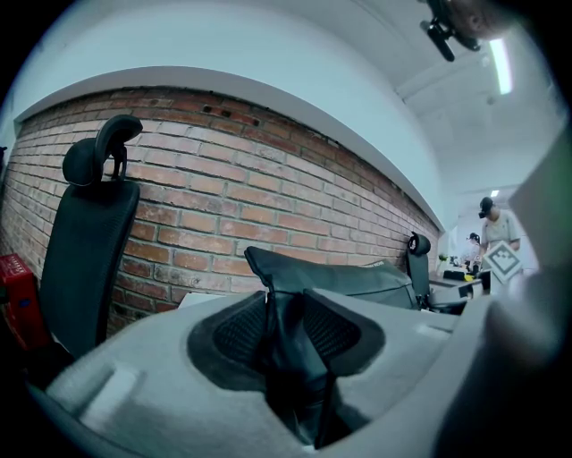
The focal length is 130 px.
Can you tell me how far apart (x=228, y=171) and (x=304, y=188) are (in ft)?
0.913

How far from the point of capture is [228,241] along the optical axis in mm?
393

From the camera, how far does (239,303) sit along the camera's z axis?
7.5 centimetres

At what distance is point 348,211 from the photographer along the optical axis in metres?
0.593

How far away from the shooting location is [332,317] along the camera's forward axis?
0.067m

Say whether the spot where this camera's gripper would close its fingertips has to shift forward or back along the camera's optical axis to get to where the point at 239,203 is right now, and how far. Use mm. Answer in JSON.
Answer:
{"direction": "forward", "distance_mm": 300}

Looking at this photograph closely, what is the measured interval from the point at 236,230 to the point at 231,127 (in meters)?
0.368

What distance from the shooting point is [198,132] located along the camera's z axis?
356 mm

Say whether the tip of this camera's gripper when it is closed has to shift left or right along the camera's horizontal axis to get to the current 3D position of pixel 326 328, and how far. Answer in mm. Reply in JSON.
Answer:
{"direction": "right", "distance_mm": 18}

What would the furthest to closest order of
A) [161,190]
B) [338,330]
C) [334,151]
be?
[334,151] > [161,190] > [338,330]

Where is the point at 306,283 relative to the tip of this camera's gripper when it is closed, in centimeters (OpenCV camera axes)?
(1.0, -0.5, 0.2)

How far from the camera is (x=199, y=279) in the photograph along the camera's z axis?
13.94 inches

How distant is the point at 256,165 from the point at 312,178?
0.732 feet

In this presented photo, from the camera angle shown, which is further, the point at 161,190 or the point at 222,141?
the point at 222,141

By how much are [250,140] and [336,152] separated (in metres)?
0.403

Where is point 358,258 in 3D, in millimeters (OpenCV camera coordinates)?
(366, 155, 618)

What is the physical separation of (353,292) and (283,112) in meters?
0.595

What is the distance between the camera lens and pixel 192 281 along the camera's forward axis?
345 millimetres

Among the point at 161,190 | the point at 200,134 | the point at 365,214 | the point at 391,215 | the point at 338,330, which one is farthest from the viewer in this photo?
the point at 391,215

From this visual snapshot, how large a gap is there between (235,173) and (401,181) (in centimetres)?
94.6

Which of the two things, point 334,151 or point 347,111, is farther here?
point 334,151

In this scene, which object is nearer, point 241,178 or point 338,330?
point 338,330

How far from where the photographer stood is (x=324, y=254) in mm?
532

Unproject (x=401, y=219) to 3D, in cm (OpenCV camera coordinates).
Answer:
(87.9, -5.7, 83.7)

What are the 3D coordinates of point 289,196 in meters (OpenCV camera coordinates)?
(0.013, -0.111, 0.478)

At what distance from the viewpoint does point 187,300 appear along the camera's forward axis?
0.299 metres

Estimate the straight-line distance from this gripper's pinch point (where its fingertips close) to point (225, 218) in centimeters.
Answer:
35.0
